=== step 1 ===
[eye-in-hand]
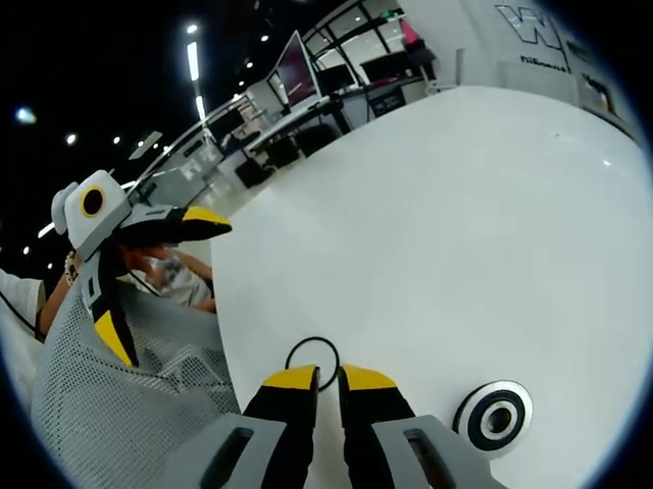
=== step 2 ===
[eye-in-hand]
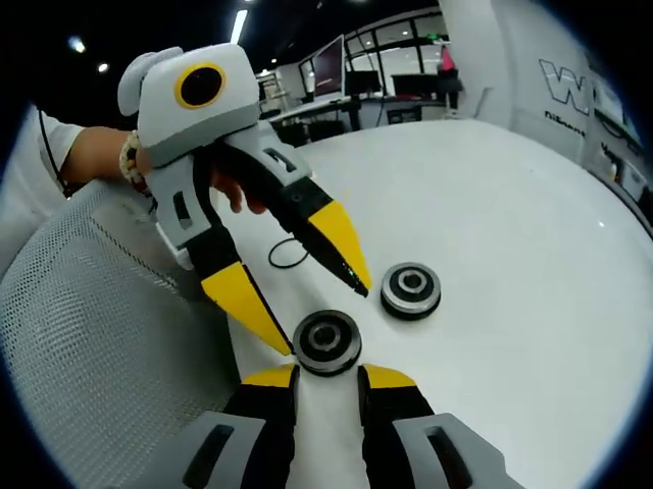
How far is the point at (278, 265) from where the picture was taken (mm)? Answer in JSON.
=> {"estimate_mm": 201}
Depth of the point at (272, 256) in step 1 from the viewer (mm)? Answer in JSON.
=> {"estimate_mm": 255}
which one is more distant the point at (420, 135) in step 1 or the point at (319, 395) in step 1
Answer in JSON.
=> {"estimate": "point at (420, 135) in step 1"}
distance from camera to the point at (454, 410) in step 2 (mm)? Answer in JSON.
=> {"estimate_mm": 87}
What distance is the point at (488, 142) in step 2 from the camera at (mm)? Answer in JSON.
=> {"estimate_mm": 415}
